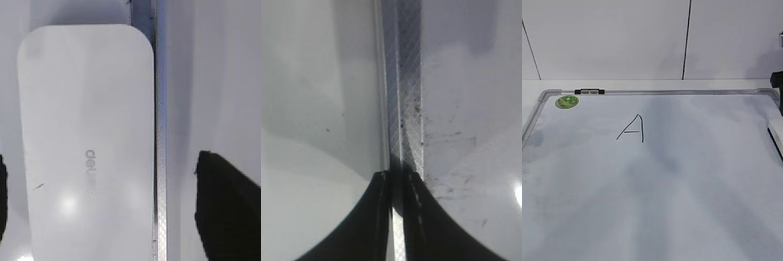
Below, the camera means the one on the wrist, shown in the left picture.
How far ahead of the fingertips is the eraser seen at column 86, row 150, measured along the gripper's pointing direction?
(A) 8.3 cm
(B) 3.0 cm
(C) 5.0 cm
(C) 5.0 cm
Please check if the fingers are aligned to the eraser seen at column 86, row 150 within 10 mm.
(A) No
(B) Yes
(A) No
